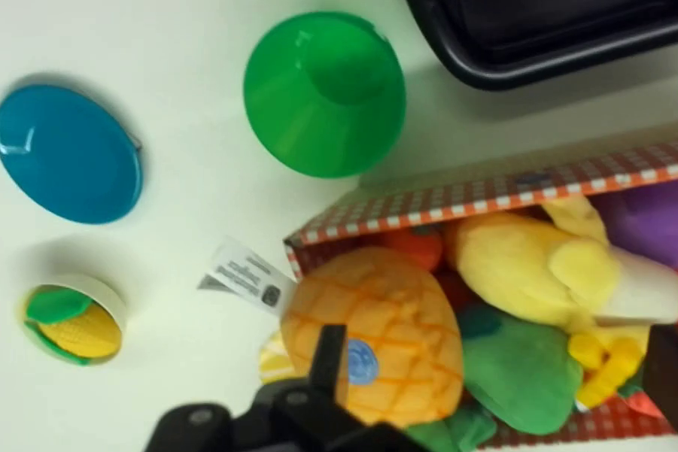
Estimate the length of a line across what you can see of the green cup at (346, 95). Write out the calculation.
Physical size ~ 9.1 cm
Opposite edges: (244, 95), (405, 95)
Apparent size = 405 - 244 = 161 px
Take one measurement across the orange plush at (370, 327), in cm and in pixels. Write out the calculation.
Physical size ~ 9.7 cm
Opposite edges: (304, 278), (460, 395)
Apparent size = sqrt((460 - 304)**2 + (395 - 278)**2) = 195 px
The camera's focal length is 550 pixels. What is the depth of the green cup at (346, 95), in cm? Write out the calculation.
Distance from the camera = focal length * physical size / apparent size = 550 * 9.1 / 161 = 31.1 cm
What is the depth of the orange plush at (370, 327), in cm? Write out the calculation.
Distance from the camera = focal length * physical size / apparent size = 550 * 9.7 / 195 = 27.4 cm
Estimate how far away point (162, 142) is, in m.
0.36
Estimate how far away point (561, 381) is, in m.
0.29
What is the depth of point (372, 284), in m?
0.25
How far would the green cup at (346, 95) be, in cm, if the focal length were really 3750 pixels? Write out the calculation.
Distance from the camera = focal length * physical size / apparent size = 3750 * 9.1 / 161 = 212.0 cm
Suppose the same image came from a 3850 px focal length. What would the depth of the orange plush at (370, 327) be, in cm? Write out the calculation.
Distance from the camera = focal length * physical size / apparent size = 3850 * 9.7 / 195 = 191.5 cm
